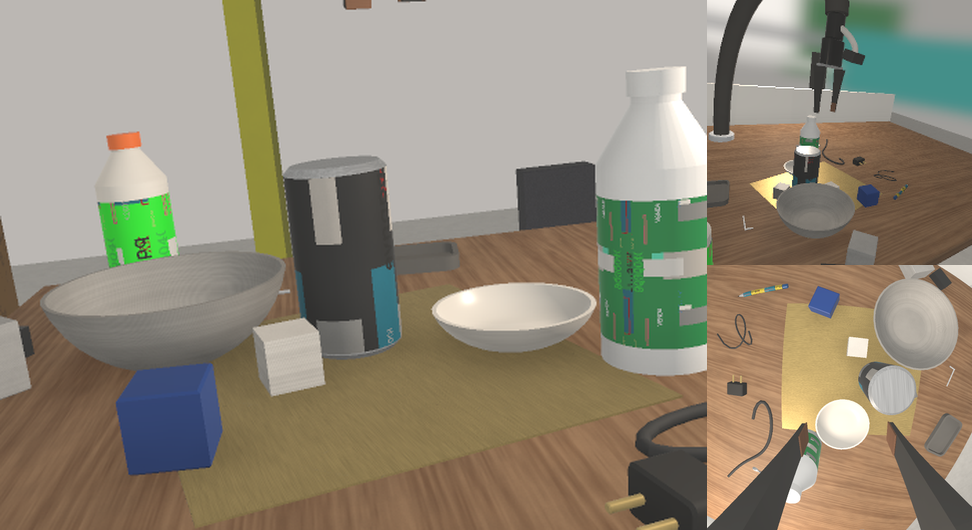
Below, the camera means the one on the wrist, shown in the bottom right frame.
How far left/right, up/down and in/out from the fingertips is the block near (824, 302) (centimetres)? Reply in plain English.
Answer: 3.7 cm left, 14.4 cm up and 17.2 cm forward in the hand's frame.
How far left/right, up/down and in/out from the fingertips is the bottle near (806, 468) (centimetres)? Reply in plain English.
Answer: 6.0 cm left, 10.3 cm down and 8.4 cm forward in the hand's frame.
How far left/right, up/down and in/out from the fingertips is the cube near (857, 347) (centimetres)? Reply in plain English.
Answer: 1.8 cm right, 6.7 cm up and 18.0 cm forward in the hand's frame.
How far left/right, up/down and in/out from the fingertips is the hex key (centimetres)? Reply in plain English.
Answer: 22.8 cm right, 1.9 cm up and 22.0 cm forward in the hand's frame.
How far left/right, up/down and in/out from the fingertips is the can (centimetres)? Reply in plain English.
Answer: 5.1 cm right, 1.7 cm up and 9.1 cm forward in the hand's frame.
Estimate how far the bowl near (842, 424) sits to the left or right of the gripper tips. Give it in centimetres. Tell me briefly.
Answer: Approximately 0.9 cm left.
how much distance between gripper fingers and the plug
Give it in centimetres. Tell me briefly.
Answer: About 27.9 cm.
